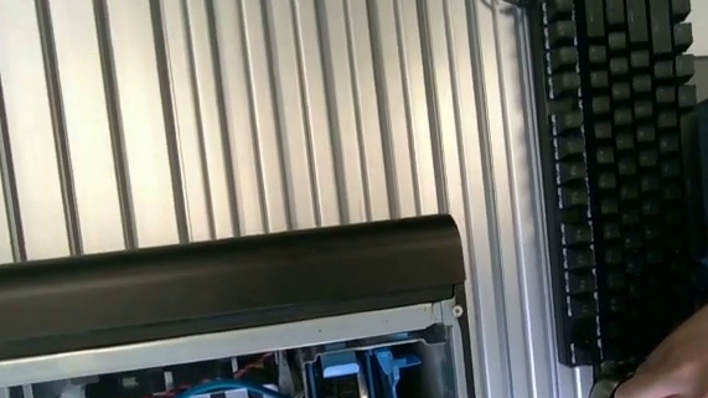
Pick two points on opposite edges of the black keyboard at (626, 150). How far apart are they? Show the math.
Real span ~ 12.1 cm
Edge pixels: (542, 156), (697, 146)
Span in the image = sqrt((697 - 542)**2 + (156 - 146)**2) = 155 px
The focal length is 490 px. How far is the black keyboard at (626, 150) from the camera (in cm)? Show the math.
Depth = focal length * real span / span in the image = 490 * 12.1 / 155 = 38.3 cm
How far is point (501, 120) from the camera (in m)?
0.39
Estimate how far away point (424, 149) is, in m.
0.39
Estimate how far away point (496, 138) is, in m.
0.39
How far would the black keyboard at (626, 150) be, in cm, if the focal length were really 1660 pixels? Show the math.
Depth = focal length * real span / span in the image = 1660 * 12.1 / 155 = 129.6 cm
